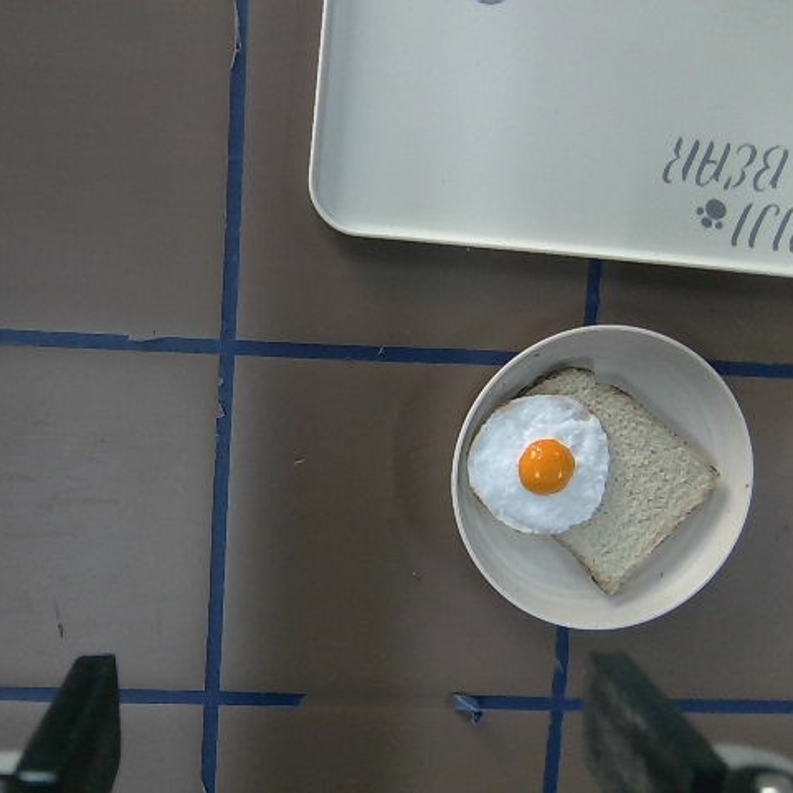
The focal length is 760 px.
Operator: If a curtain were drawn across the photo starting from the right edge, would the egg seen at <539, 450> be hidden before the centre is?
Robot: yes
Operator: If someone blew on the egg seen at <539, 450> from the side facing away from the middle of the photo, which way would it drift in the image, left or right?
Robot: left
